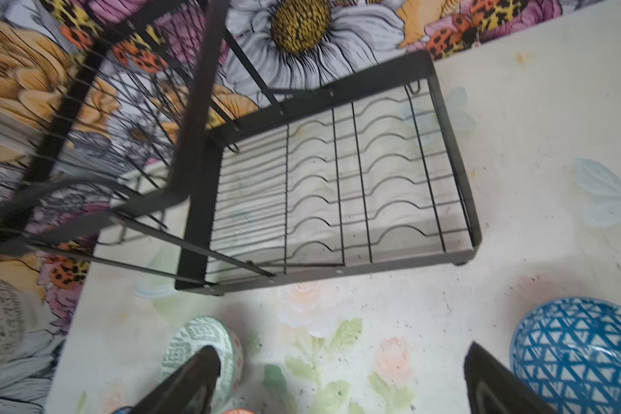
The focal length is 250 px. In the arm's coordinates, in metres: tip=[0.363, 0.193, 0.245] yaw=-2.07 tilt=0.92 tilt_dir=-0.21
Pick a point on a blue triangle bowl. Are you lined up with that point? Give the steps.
Blue triangle bowl: pixel (603, 362)
Where the gripper would land, going straight down: (405, 338)
Error right in the image ≈ 0.177 m
Error up in the image ≈ -0.019 m
Image right, in the arm's axes = (cos(yaw), sin(yaw)) = (cos(-2.07), sin(-2.07)) = (-0.479, -0.878)
Image up, in the arm's axes = (-sin(yaw), cos(yaw)) = (0.878, -0.479)
Move = error right * image right + error up * image up = 0.177 * (-0.479, -0.878) + (-0.019) * (0.878, -0.479) = (-0.101, -0.146) m
Target = tip + move = (0.363, 0.193) + (-0.101, -0.146) = (0.262, 0.047) m
Distance to move = sqrt((-0.101)^2 + (-0.146)^2) = 0.178 m
Lined up (within 0.02 m)? 0.178 >= 0.02, so no
